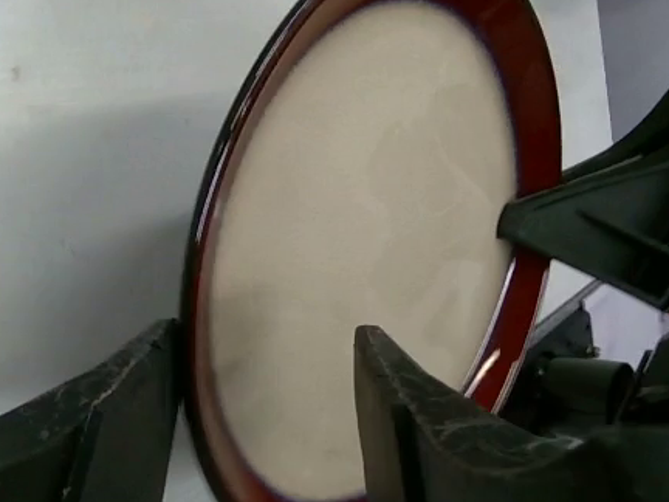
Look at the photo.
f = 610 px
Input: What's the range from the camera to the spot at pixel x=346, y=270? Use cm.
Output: 19.3 cm
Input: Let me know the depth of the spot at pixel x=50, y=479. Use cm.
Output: 6.6 cm
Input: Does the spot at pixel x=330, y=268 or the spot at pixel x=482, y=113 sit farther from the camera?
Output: The spot at pixel x=482, y=113
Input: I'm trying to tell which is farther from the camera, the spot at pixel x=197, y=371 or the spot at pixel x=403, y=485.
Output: The spot at pixel x=197, y=371
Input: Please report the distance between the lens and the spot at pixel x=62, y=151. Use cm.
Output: 22.0 cm
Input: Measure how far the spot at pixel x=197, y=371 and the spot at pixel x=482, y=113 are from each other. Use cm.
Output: 15.3 cm
